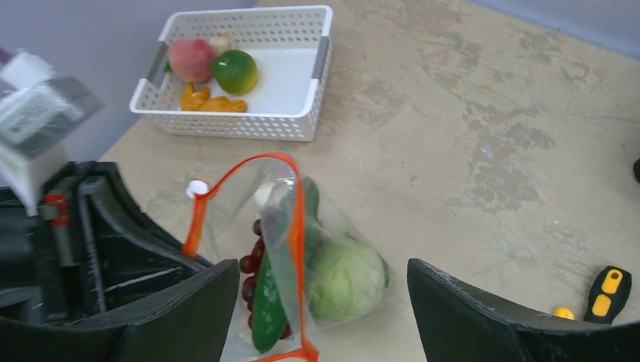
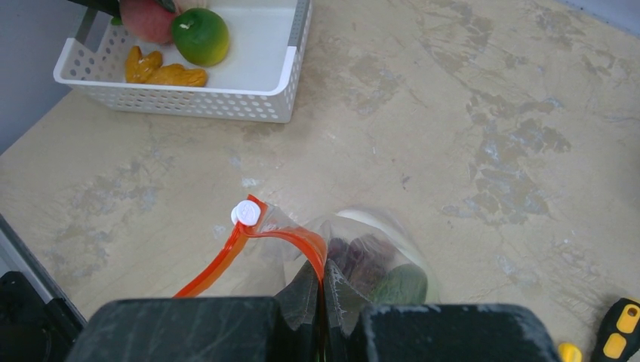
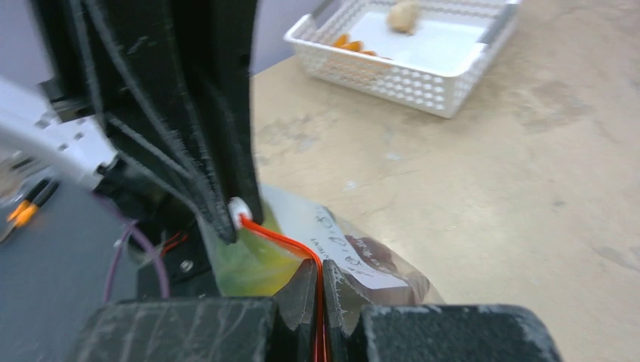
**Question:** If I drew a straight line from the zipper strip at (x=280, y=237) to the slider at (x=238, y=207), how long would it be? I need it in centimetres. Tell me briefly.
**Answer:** My estimate is 2.6 centimeters.

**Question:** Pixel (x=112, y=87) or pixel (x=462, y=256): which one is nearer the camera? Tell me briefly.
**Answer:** I'd say pixel (x=112, y=87).

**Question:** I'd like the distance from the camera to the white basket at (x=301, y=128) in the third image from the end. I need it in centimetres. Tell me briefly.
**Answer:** Maybe 47.7 centimeters.

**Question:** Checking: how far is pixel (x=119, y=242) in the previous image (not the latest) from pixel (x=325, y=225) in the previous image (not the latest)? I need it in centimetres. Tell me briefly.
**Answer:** roughly 26.3 centimeters

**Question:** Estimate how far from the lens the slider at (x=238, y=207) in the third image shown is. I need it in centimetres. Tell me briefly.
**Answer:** I'd say 15.7 centimeters.

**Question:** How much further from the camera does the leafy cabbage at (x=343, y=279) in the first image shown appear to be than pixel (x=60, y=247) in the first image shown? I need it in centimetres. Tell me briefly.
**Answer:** About 14.1 centimeters further away.

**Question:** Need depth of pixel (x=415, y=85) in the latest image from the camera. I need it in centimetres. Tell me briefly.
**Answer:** Depth: 42.1 centimeters.

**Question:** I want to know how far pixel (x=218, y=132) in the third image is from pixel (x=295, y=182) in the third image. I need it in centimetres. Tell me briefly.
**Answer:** 32.1 centimeters or so.

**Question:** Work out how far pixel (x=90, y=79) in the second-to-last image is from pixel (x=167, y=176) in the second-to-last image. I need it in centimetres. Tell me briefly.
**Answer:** My estimate is 16.6 centimeters.

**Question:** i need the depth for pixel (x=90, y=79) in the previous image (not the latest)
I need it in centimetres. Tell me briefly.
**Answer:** The depth is 43.0 centimeters.

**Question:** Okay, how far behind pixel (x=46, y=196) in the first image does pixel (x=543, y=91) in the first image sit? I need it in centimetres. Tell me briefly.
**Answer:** The gap is 29.0 centimeters.

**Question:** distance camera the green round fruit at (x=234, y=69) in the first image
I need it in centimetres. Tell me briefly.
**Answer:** Depth: 53.4 centimeters.

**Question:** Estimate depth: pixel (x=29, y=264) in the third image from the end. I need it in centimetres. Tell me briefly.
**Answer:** Pixel (x=29, y=264) in the third image from the end sits about 19.4 centimeters away.

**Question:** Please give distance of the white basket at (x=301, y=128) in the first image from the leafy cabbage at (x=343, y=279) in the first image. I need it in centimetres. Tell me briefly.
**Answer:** Roughly 23.5 centimeters in a straight line.

